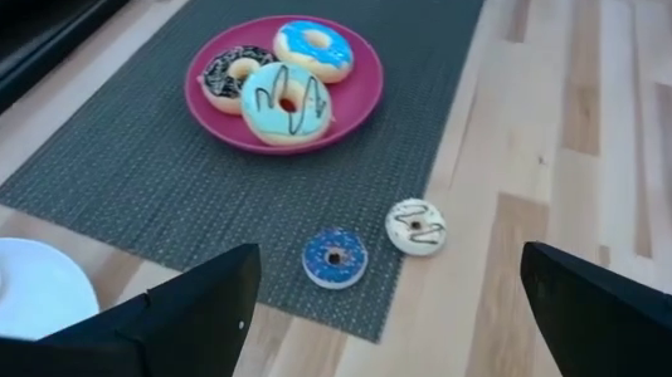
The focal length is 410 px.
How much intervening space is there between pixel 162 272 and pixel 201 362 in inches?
10.80

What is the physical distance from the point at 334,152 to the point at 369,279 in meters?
0.13

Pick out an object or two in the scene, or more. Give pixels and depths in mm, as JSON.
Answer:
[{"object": "tiny blue donut", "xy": [332, 258], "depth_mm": 320}]

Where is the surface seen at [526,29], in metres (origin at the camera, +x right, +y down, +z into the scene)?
(0.240, -0.200, 0.499)

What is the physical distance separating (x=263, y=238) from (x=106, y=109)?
0.740ft

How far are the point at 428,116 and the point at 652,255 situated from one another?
0.23 meters

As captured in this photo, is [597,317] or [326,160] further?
[326,160]

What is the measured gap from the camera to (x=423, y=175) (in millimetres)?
374

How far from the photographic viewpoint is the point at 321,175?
1.230ft

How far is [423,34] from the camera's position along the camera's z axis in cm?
49.1

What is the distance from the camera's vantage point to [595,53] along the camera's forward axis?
474 mm

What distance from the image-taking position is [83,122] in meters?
0.41

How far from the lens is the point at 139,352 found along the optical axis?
59mm

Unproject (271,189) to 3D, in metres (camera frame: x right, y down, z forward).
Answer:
(-0.057, 0.001, 0.367)

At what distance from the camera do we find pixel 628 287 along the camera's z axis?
0.243 feet

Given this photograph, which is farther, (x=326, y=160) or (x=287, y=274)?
(x=326, y=160)

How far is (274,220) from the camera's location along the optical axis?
34.9 centimetres

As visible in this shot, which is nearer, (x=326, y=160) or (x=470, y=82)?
(x=326, y=160)
